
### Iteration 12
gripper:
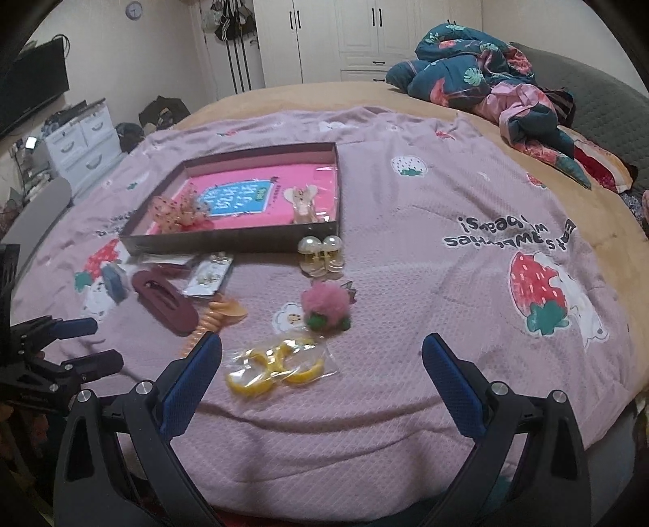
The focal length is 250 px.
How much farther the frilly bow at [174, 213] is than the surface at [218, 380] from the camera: 0.12 meters.

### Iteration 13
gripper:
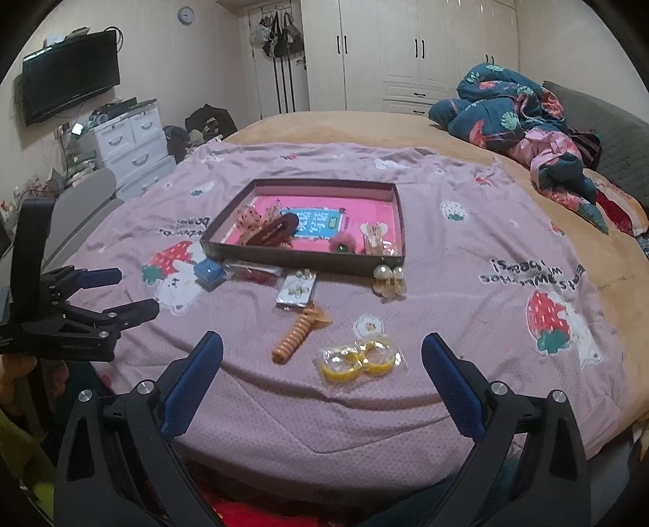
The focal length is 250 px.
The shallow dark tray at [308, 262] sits 0.33 meters from the camera.
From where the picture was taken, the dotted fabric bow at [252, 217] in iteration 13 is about 0.39 meters away.

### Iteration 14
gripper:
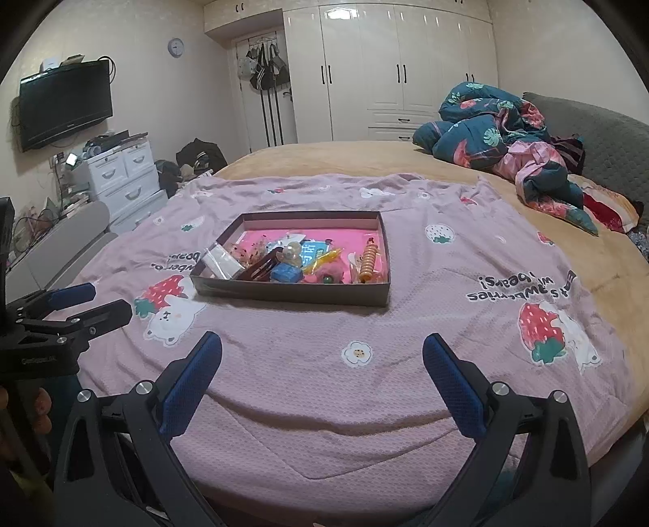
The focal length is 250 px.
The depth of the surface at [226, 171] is 1.12 meters.
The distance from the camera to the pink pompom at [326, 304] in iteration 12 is 0.19 meters.
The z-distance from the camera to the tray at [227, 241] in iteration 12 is 0.26 meters.
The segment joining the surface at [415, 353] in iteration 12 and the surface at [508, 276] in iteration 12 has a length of 0.14 meters.
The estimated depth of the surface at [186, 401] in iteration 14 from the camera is 0.07 meters.
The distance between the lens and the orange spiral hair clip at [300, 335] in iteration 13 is 0.26 meters.
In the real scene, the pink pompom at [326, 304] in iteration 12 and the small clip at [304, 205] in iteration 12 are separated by 0.13 meters, point to point.
